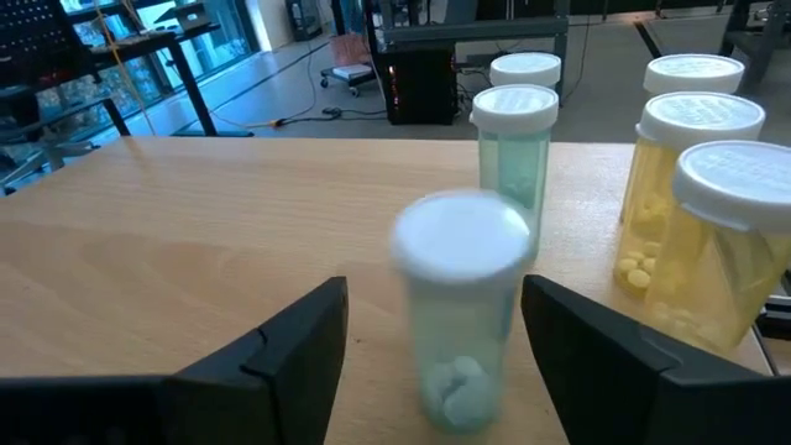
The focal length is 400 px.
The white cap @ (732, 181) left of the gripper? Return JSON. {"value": false}
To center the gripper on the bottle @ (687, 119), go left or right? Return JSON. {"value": "right"}
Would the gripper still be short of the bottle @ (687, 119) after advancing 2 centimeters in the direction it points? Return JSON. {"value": false}
